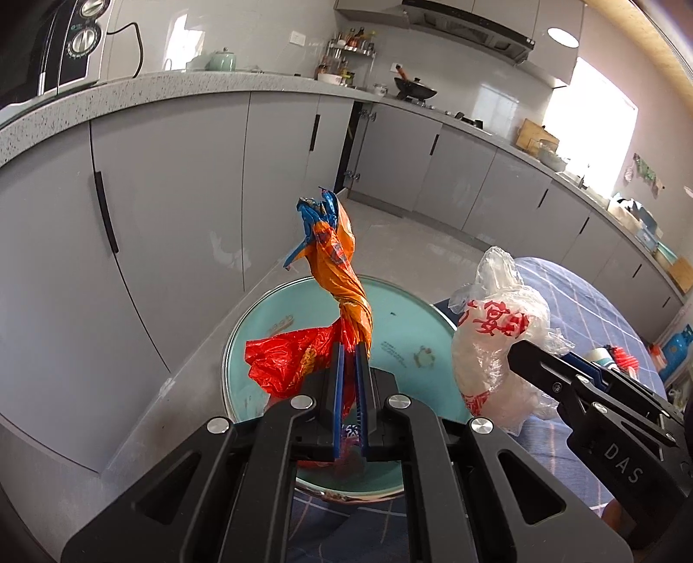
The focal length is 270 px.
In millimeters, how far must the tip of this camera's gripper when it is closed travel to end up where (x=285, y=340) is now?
33

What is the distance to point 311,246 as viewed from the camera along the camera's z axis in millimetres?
150

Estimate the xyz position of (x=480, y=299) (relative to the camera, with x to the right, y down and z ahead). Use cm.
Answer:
(7.7, 0.8, 13.9)

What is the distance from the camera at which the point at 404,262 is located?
4.713 feet

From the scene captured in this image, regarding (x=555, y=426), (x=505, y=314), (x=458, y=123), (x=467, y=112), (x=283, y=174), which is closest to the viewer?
(x=505, y=314)

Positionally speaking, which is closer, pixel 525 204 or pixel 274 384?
pixel 274 384

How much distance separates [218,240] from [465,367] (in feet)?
2.188

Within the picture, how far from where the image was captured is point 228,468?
0.057 metres

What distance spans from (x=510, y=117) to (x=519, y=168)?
673 millimetres

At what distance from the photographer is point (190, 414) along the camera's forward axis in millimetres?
595

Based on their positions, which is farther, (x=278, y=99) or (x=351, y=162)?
(x=351, y=162)

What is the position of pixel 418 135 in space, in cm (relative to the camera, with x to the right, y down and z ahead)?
(44.8, -93.4, 143.8)

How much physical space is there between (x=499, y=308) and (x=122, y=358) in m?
0.647

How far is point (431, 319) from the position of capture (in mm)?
270

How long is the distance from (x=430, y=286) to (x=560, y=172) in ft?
4.235

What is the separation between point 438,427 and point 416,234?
1.740 meters

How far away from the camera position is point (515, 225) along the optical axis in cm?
154.6

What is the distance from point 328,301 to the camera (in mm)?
299

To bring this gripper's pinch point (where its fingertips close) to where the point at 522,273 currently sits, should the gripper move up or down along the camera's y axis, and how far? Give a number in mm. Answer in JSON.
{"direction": "up", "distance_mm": 54}

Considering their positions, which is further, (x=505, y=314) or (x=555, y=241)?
(x=555, y=241)

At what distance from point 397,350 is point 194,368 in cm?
67.7

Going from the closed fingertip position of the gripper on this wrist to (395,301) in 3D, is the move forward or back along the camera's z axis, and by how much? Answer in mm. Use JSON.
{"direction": "forward", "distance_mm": 161}

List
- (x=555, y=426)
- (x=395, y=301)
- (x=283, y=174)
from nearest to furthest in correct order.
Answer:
1. (x=555, y=426)
2. (x=395, y=301)
3. (x=283, y=174)

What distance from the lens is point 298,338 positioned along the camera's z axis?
5.34 inches

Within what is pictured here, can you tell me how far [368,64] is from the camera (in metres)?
1.617

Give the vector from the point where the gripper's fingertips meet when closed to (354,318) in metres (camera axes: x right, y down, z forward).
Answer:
(0.004, -0.018, 0.006)

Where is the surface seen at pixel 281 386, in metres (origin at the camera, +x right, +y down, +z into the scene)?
(-0.032, 0.050, 0.122)
